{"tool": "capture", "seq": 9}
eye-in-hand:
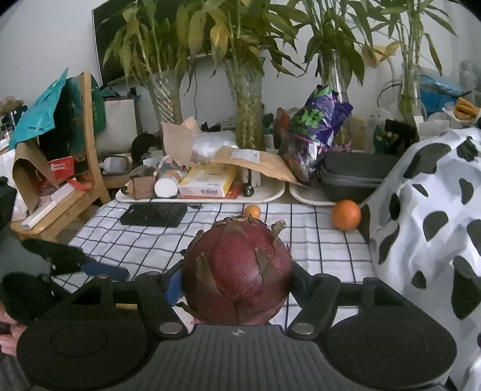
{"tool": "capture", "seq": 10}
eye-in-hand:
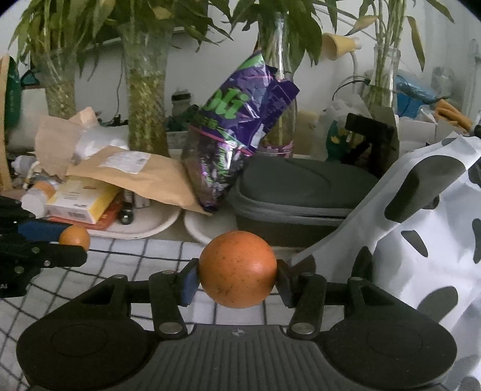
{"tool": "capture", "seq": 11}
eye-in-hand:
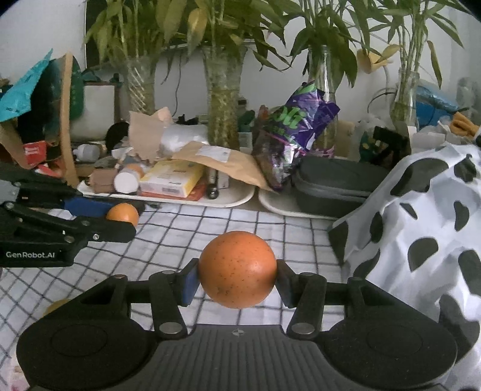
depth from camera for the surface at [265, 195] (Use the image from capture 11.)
About 41.6 cm.
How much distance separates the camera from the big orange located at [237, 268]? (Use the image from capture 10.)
About 11.2 cm.
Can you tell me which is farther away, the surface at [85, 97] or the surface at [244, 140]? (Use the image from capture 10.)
The surface at [85, 97].
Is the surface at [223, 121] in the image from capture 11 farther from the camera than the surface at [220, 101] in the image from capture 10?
Yep.
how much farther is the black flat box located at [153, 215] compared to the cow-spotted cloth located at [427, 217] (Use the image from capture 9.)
About 21.6 cm.
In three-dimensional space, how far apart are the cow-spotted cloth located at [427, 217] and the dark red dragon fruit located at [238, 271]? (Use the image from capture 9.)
About 29.7 cm.
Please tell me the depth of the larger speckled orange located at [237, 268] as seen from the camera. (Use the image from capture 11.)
About 11.2 cm.
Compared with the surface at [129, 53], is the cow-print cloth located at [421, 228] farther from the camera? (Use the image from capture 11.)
Nope.
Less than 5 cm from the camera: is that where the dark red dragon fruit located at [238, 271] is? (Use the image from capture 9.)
Nope.
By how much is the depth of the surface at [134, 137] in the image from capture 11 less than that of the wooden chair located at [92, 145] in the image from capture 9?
35.2 cm.
